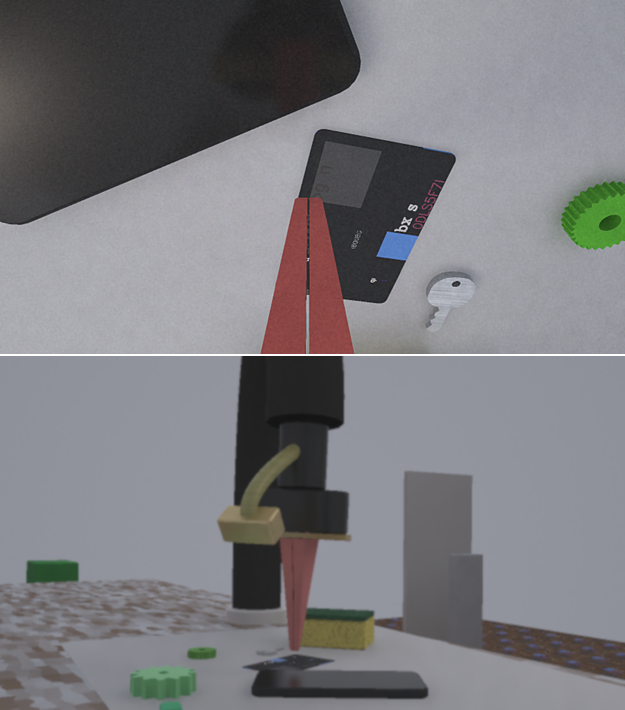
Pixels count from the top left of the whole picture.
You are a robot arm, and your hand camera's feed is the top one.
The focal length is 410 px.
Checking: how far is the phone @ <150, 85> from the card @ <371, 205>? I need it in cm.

As the crow flies, the phone @ <150, 85> to the card @ <371, 205> is 9.1 cm.

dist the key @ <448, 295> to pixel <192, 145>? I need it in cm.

The distance from the key @ <448, 295> to pixel <192, 145> is 13.4 cm.

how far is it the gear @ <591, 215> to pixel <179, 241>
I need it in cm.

The segment joining the gear @ <591, 215> and pixel <179, 241> has a length of 16.6 cm.

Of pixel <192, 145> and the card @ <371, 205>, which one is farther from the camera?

In terms of distance to the camera, between the card @ <371, 205> and pixel <192, 145> the larger belongs to the card @ <371, 205>.

